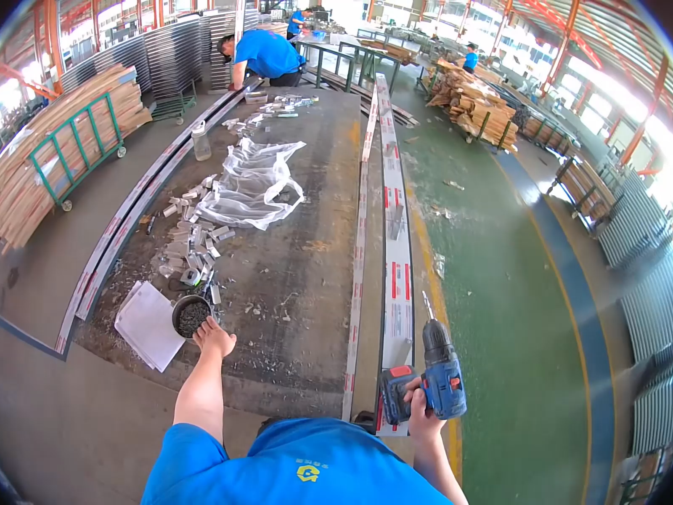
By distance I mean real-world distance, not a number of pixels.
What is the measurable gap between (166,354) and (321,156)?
1240 mm

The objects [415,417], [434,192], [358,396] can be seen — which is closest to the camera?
[415,417]

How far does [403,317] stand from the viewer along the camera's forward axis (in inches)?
23.17

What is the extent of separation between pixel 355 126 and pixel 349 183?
741mm

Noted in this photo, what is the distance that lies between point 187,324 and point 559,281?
4.355 m

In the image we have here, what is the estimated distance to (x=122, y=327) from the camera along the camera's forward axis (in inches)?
27.61

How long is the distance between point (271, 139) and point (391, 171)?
0.938 metres

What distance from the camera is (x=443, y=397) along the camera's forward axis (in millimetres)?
289

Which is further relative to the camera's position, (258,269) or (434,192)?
(434,192)

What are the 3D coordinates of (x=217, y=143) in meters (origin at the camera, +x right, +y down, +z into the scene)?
(-0.774, -0.726, 1.460)

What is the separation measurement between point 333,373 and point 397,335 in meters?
0.298

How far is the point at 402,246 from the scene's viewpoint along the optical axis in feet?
2.355

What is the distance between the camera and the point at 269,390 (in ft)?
2.260

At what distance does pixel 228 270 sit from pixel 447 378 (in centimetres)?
83.8

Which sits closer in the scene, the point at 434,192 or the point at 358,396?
the point at 358,396

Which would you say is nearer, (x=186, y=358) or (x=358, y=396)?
(x=186, y=358)

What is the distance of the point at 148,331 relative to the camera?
72.0 cm

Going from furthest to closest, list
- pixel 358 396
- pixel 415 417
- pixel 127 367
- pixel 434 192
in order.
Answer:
pixel 434 192 → pixel 358 396 → pixel 127 367 → pixel 415 417

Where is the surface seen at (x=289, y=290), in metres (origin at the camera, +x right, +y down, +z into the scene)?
(-0.167, 0.132, 0.895)

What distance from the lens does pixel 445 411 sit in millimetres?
280

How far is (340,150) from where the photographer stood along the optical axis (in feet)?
4.781

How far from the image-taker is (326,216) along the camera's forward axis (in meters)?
1.121

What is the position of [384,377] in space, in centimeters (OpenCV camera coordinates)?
(9.7, 25.0, 46.9)
